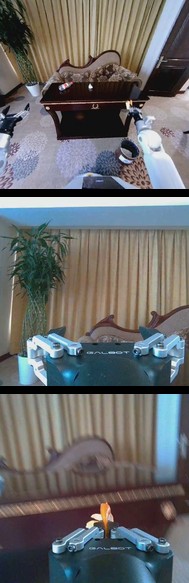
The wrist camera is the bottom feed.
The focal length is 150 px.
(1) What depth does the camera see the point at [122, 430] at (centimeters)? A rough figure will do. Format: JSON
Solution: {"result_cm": 254}
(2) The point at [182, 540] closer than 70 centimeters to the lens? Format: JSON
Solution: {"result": false}
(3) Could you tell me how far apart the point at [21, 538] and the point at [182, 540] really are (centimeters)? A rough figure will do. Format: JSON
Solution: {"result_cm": 153}
